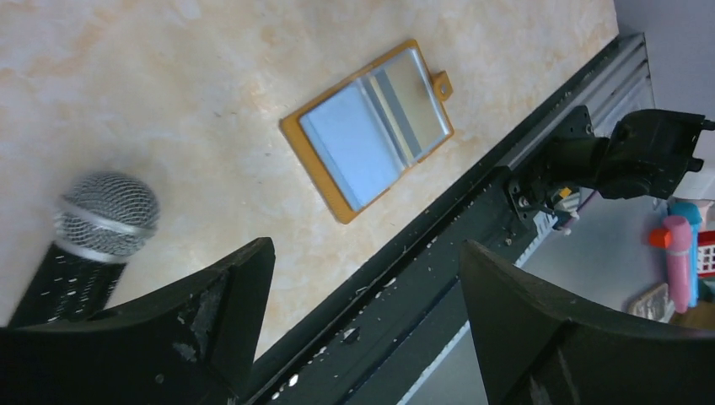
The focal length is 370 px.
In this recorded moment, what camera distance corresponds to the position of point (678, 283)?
28.48 inches

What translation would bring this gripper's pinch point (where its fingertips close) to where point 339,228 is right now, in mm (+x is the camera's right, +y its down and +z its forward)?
(-21, 3, 177)

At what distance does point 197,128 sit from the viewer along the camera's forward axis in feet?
0.838

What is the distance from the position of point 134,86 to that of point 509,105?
38.1 centimetres

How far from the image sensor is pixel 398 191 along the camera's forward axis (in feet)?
1.172

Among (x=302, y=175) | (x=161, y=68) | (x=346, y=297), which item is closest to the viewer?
(x=161, y=68)

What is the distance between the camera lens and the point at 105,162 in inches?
9.03

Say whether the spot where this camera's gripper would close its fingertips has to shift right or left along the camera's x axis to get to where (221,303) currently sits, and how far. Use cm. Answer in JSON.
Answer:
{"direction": "left", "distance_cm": 3.8}

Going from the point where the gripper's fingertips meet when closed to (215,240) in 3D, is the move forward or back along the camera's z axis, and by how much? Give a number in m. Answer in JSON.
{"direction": "forward", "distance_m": 0.121}

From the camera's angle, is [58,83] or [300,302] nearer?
[58,83]

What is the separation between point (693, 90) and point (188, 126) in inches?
29.49

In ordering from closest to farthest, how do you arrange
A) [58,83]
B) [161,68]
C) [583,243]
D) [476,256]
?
[476,256], [58,83], [161,68], [583,243]

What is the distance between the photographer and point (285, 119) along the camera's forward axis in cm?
28.6

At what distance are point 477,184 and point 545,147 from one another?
121mm

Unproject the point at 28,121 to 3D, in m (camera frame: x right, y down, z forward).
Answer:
(-0.193, -0.047, 0.208)

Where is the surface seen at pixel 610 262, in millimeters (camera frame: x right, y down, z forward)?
(414, 101, 605)

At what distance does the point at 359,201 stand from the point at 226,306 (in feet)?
0.747

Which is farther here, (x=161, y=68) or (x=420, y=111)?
(x=420, y=111)

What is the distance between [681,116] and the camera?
1.157ft

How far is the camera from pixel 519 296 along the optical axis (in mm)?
89

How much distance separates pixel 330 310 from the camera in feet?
1.095

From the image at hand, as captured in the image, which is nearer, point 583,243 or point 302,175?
point 302,175

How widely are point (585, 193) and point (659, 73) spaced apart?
27.0 centimetres

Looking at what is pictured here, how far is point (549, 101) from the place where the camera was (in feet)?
1.561

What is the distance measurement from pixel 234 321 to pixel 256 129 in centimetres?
19.9

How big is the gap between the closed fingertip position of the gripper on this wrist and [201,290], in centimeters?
7.2

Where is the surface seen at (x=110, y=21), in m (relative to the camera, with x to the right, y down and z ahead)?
(-0.156, -0.112, 0.223)
